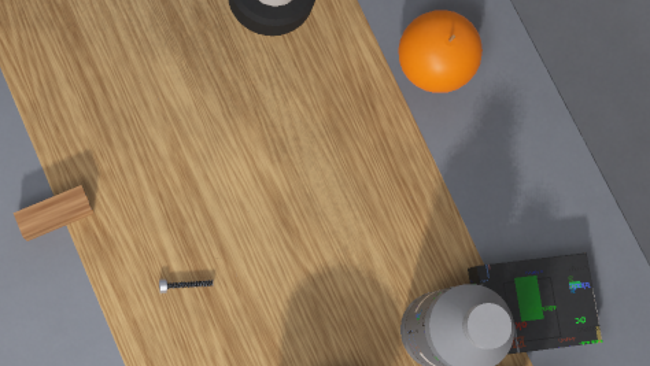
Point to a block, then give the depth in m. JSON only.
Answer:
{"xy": [52, 213], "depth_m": 0.782}

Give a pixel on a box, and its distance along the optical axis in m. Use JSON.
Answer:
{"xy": [545, 300], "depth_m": 0.826}

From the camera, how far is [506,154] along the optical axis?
87.0 centimetres

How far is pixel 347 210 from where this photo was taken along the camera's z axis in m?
0.84

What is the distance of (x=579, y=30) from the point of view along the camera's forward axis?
6.114 feet

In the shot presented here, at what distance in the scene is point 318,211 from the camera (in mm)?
839
